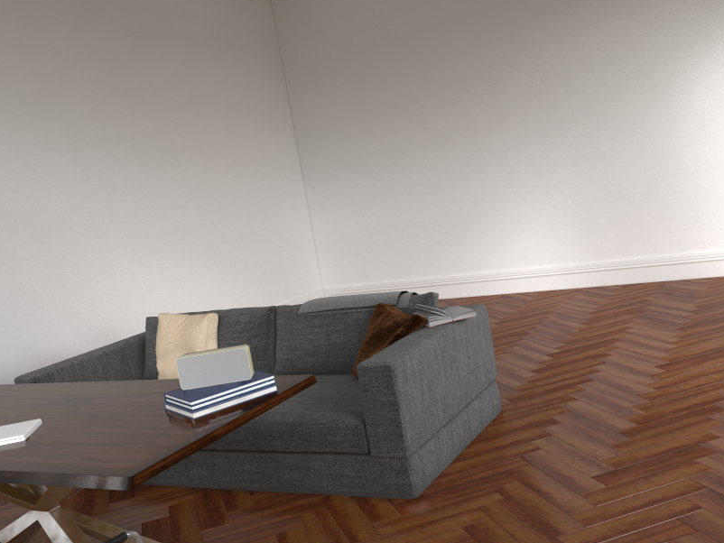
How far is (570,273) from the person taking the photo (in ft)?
26.7

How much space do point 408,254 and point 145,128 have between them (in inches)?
126

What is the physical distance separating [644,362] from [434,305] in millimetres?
1610

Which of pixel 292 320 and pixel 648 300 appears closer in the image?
pixel 292 320

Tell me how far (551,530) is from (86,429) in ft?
5.95

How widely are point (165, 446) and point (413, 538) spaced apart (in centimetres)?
123

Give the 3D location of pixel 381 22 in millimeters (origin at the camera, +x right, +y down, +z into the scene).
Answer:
(210, -2687, 8636)

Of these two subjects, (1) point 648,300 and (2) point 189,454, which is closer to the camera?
(2) point 189,454

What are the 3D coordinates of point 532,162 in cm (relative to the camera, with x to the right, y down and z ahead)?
(173, -111, 813)

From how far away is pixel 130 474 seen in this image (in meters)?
2.33

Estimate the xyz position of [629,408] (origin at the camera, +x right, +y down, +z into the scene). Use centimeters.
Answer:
(146, 75, 435)

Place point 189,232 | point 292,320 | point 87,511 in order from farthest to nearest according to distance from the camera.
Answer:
1. point 189,232
2. point 292,320
3. point 87,511

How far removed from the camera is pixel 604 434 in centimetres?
403

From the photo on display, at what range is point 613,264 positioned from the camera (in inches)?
311

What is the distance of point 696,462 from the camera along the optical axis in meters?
3.51

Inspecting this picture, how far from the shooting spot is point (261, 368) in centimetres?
500

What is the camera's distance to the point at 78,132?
6657 millimetres

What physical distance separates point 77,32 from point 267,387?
4920mm

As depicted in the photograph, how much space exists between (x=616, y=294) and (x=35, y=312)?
5052 millimetres

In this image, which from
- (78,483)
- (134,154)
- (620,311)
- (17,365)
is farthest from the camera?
(134,154)

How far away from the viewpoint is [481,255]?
8583mm

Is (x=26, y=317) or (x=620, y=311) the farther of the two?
(x=620, y=311)

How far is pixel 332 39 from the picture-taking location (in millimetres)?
8955
